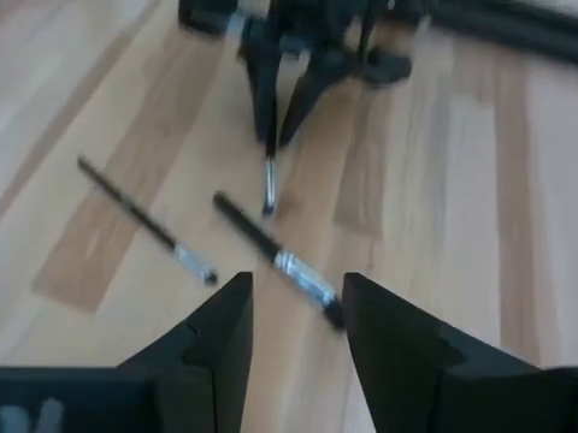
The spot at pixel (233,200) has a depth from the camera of two hundred ninety-three millimetres.
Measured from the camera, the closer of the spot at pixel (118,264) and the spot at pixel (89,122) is the spot at pixel (118,264).
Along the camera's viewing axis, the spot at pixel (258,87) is two hundred ninety-six millimetres out.
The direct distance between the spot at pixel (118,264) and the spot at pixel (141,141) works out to one hundred five millimetres.
